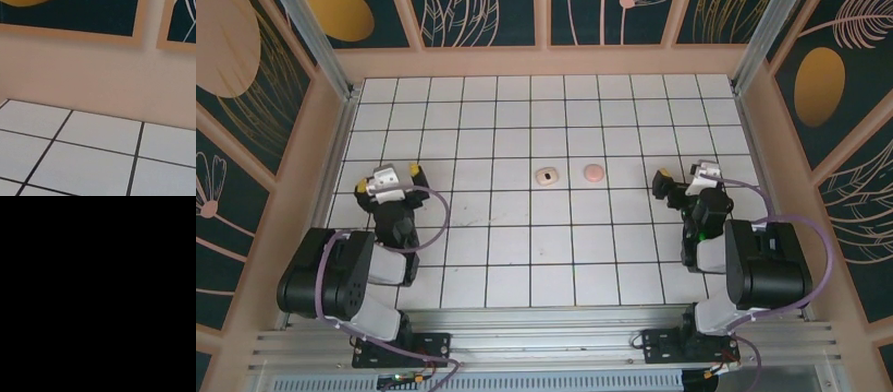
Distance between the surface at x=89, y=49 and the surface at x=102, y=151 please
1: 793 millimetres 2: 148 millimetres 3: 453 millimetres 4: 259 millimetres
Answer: 2: 148 millimetres
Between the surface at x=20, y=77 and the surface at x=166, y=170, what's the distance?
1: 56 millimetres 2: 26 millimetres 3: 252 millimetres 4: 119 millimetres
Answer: 3: 252 millimetres
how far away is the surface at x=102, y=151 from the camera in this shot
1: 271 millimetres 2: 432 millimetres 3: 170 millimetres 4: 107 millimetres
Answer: 2: 432 millimetres
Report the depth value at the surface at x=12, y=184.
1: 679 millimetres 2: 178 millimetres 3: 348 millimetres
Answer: 3: 348 millimetres
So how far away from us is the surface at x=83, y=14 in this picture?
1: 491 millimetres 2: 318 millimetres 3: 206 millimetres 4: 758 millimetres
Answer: 1: 491 millimetres
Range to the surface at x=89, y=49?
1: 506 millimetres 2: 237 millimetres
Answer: 1: 506 millimetres
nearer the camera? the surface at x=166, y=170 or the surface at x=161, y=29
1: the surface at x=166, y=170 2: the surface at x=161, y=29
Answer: 1: the surface at x=166, y=170
